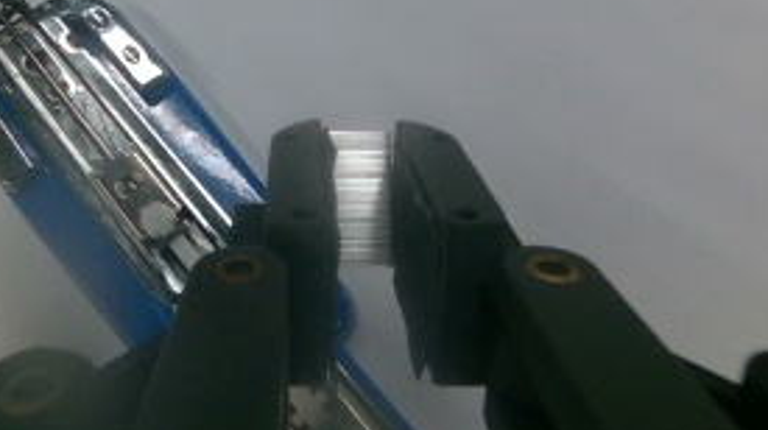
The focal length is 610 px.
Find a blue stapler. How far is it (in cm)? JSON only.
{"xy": [90, 146], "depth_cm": 15.1}
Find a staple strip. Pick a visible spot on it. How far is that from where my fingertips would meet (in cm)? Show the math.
Where the fingertips would meet: pixel (351, 168), depth ≈ 11.2 cm
Staple strip: pixel (358, 194), depth ≈ 9.7 cm
Ahead = object depth - fingertip depth = 9.7 - 11.2 = -1.5 cm
Right of the fingertips ≈ 0.0 cm
Down from the fingertips ≈ 0.3 cm
Distance = √(ahead² + right² + down²) = √((-1.5)² + 0.0² + 0.3²) = 1.5 cm
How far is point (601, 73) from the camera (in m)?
0.182
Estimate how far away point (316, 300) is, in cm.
7.6
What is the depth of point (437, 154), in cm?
9.0
